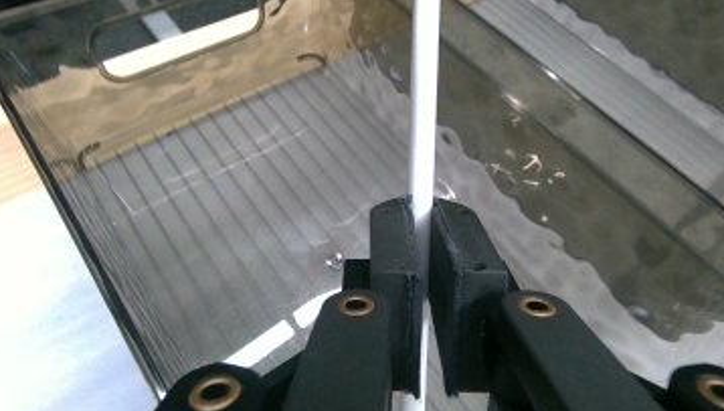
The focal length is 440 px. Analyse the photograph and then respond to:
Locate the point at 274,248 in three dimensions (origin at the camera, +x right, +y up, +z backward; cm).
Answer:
(-4.3, -2.1, -21.5)

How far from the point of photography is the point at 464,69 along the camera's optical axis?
0.186m

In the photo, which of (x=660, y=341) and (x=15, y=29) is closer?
(x=15, y=29)

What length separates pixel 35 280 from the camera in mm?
199

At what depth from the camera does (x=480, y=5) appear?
0.334 metres

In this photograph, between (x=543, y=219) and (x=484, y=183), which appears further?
(x=484, y=183)

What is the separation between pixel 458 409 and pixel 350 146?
14.4cm

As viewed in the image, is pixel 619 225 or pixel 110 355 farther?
pixel 110 355

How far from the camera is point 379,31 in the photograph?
8.74 inches

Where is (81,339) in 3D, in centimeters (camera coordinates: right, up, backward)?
(-11.8, -5.6, -18.8)

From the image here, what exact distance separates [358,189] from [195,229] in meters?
0.085

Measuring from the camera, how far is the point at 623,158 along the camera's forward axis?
0.173 metres

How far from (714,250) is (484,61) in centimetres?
12.3

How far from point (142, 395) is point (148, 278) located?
0.051 m

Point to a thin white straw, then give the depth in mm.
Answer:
(421, 98), 117 mm

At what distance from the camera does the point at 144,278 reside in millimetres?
204

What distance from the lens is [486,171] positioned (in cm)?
20.5

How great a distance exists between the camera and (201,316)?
198 millimetres
